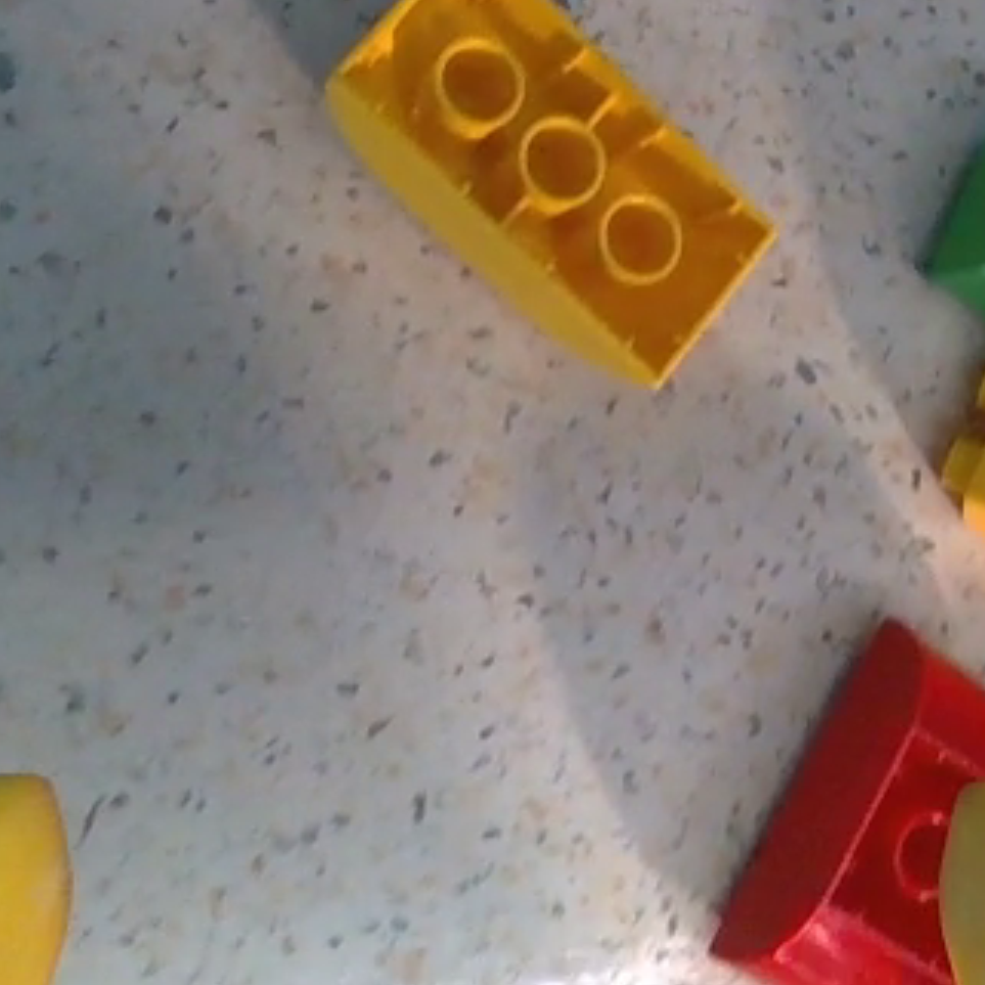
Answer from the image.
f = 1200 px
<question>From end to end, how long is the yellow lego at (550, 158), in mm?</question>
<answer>It's about 63 millimetres long.</answer>
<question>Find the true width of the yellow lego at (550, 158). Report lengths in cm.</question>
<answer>Probably around 3.5 centimetres.</answer>
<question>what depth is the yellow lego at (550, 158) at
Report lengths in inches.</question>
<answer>The yellow lego at (550, 158) sits about 6.8 inches away.</answer>
